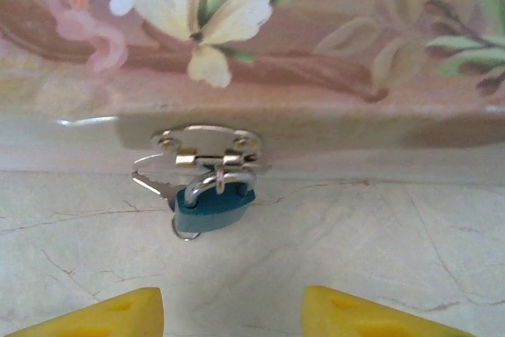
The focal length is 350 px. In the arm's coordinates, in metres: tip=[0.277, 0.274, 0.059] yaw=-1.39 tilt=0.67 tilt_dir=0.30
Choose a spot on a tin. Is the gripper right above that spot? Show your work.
Tin: at (300, 41)
Going straight down, the gripper lands at: (241, 285)
Error right in the image ≈ 0.018 m
Error up in the image ≈ 0.055 m
Image right, in the arm's axes = (cos(yaw), sin(yaw)) = (cos(-1.39), sin(-1.39)) = (0.180, -0.984)
Image up, in the arm's axes = (-sin(yaw), cos(yaw)) = (0.984, 0.180)
Move = error right · image right + error up · image up = 0.018 · (0.180, -0.984) + 0.055 · (0.984, 0.180) = (0.057, -0.008) m
Goal = tip + move = (0.277, 0.274) + (0.057, -0.008) = (0.334, 0.266) m
Length of the move = √(0.057² + (-0.008)²) = 0.058 m
Lined up (within 0.02 m)? 0.058 ≥ 0.02, so no
